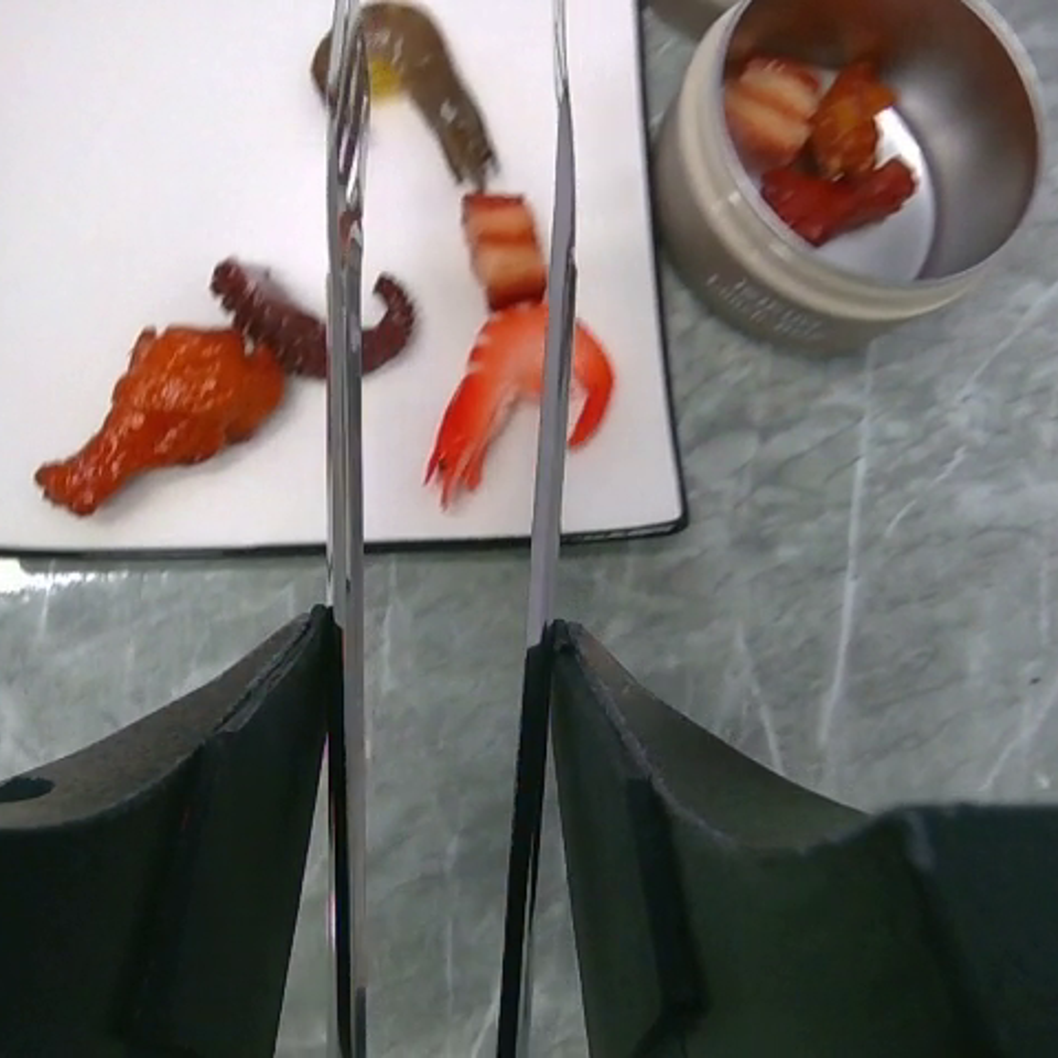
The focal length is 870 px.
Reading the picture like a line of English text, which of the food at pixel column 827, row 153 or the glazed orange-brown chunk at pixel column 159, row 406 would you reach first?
the glazed orange-brown chunk
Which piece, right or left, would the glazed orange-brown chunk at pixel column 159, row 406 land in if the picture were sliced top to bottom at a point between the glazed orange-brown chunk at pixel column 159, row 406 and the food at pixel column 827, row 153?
left
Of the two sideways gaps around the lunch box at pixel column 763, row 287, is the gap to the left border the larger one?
yes
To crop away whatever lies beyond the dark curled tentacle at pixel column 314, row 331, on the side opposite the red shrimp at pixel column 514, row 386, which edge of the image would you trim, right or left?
left
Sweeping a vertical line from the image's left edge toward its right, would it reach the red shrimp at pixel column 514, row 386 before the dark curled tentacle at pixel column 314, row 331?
no
